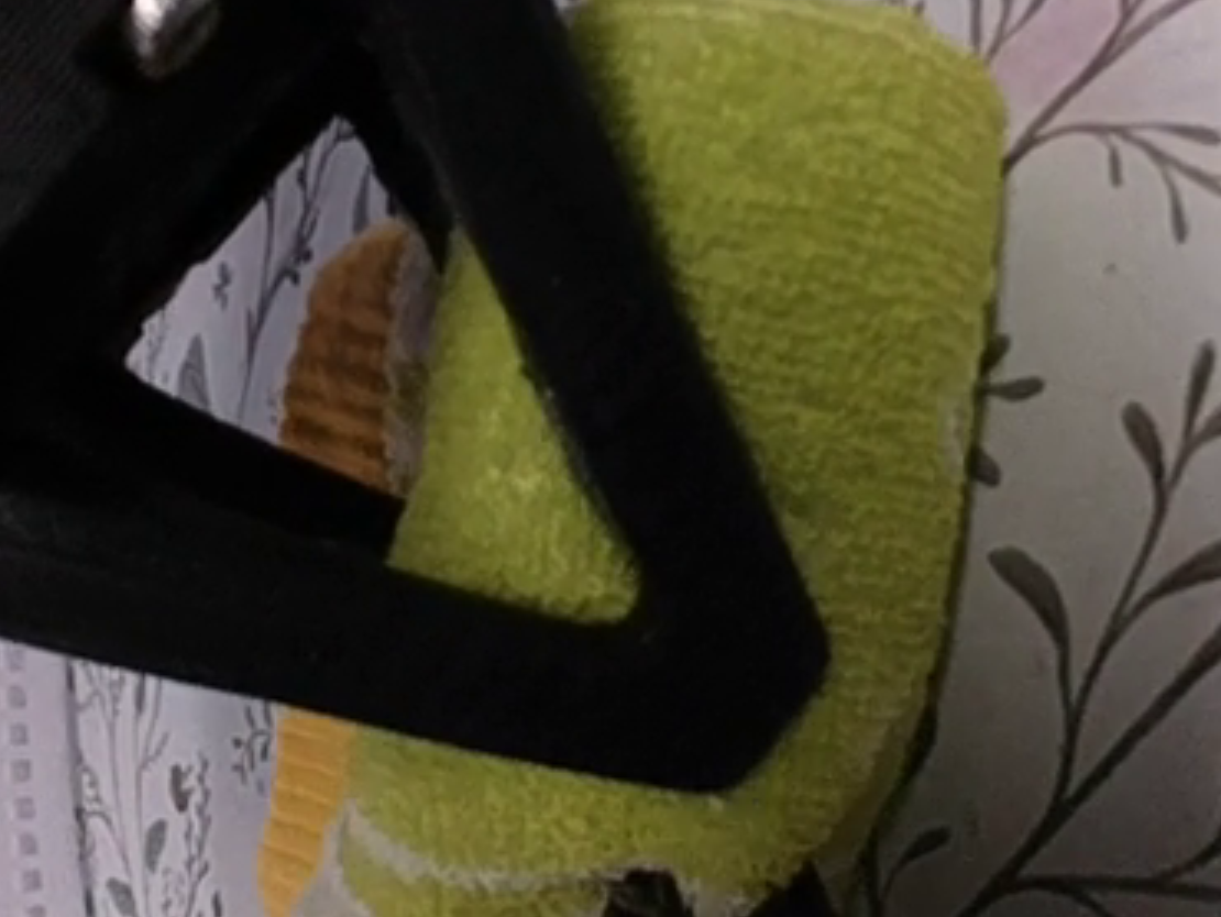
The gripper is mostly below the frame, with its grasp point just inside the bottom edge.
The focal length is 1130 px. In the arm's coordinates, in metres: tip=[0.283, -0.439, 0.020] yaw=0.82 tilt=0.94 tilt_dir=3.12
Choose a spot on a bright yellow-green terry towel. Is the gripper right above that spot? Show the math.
Bright yellow-green terry towel: pixel (810, 143)
Spot straight below the gripper: (721, 902)
Gap right in the picture: about 0.024 m
Gap up in the picture: about 0.061 m
Picture right, in the arm's axes = (cos(yaw), sin(yaw)) = (cos(0.82), sin(0.82)) = (0.682, 0.731)
Picture up, in the arm's axes = (-sin(yaw), cos(yaw)) = (-0.731, 0.682)
Move = gap right * picture right + gap up * picture up = 0.024 * (0.682, 0.731) + 0.061 * (-0.731, 0.682) = (-0.028, 0.059) m
Goal = tip + move = (0.283, -0.439) + (-0.028, 0.059) = (0.255, -0.380) m
Distance to move = sqrt((-0.028)^2 + 0.059^2) = 0.065 m
Lined up (within 0.02 m)? 0.065 >= 0.02, so no
